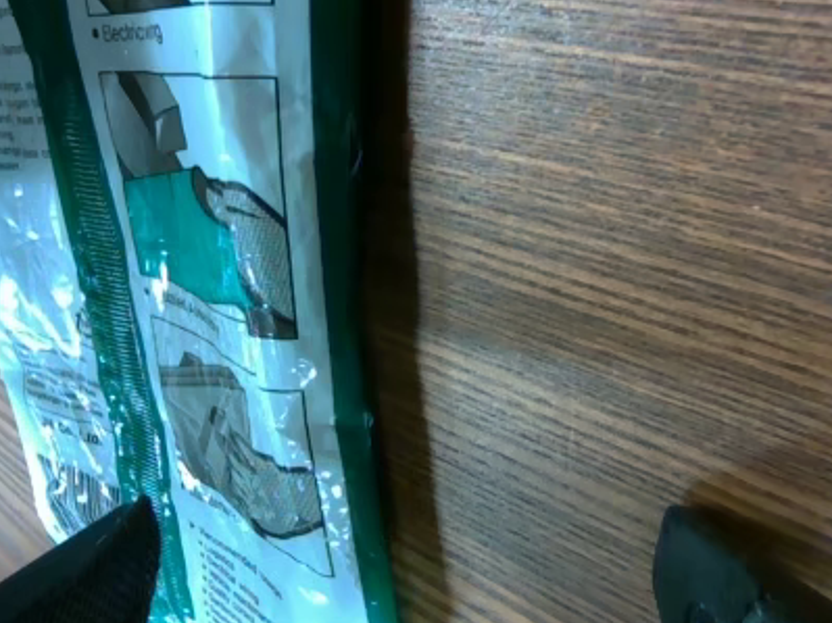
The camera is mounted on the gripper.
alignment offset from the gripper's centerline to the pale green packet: left by 4.3 cm, up by 6.3 cm
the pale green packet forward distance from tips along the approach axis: 4.1 cm
